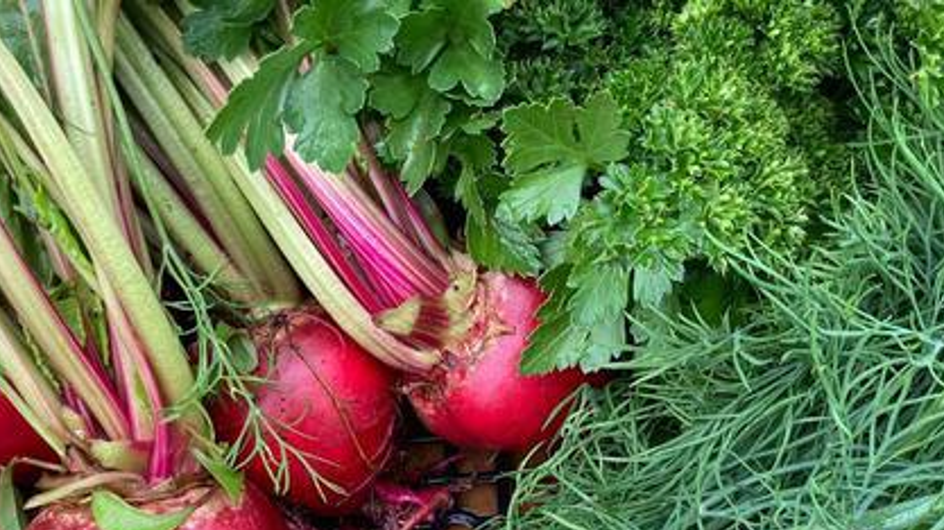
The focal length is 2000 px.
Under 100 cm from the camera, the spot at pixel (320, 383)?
Yes
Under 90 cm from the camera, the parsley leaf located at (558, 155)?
Yes
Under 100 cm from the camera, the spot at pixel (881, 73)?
Yes
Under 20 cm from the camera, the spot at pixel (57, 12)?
No
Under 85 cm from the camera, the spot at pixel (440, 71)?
Yes
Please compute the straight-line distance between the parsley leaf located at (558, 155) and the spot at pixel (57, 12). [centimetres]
Close to 14.1 cm.
